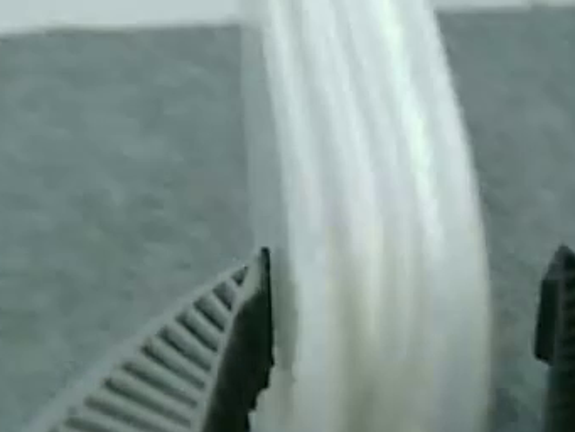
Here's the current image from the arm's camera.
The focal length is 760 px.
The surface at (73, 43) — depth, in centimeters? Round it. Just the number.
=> 41
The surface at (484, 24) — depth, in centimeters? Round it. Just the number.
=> 40
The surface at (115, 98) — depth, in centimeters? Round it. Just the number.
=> 38
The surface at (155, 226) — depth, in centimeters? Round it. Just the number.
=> 33
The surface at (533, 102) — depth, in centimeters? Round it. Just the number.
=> 36
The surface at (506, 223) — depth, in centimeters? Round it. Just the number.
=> 31
